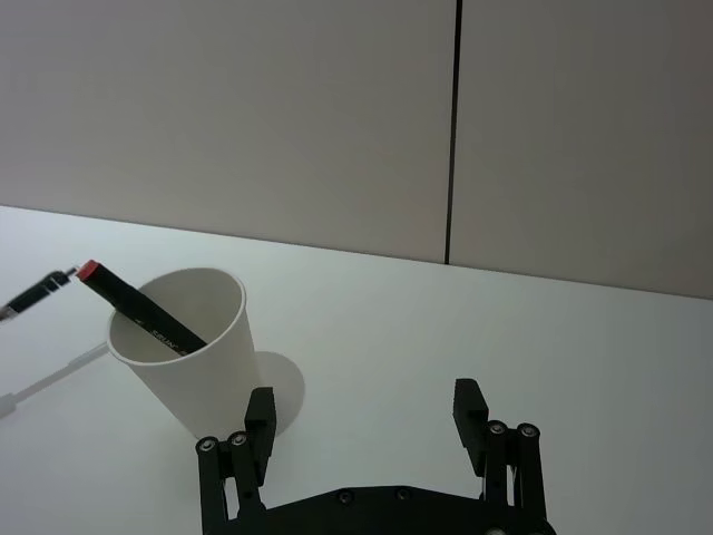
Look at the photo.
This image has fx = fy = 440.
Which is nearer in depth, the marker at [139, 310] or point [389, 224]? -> the marker at [139, 310]
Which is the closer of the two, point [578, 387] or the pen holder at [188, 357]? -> the pen holder at [188, 357]
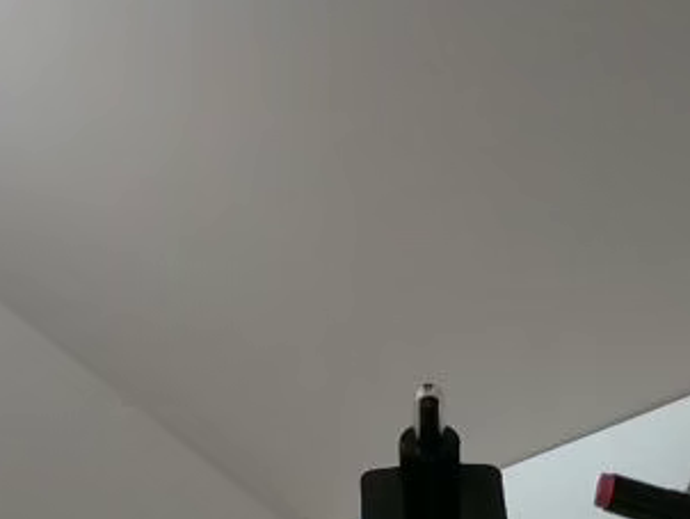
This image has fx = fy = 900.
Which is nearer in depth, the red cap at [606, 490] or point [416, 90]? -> the red cap at [606, 490]
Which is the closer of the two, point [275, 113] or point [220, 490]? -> point [275, 113]
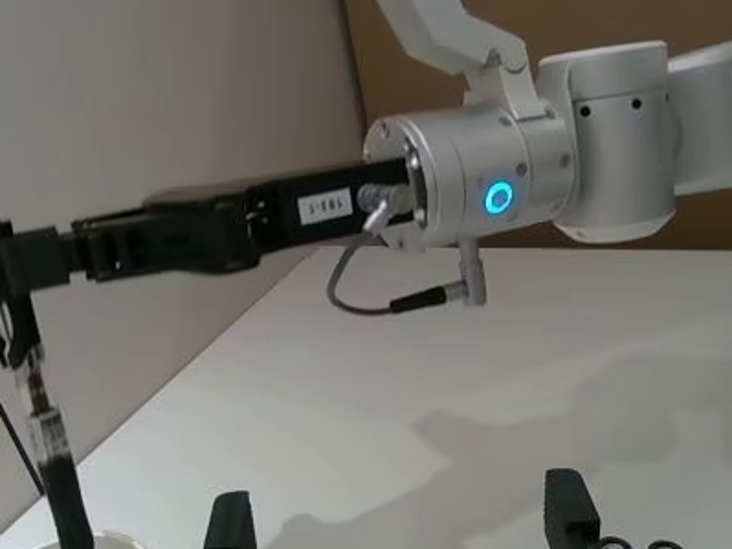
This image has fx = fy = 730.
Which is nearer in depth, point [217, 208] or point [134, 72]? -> point [217, 208]
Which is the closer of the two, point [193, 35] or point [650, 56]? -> point [650, 56]
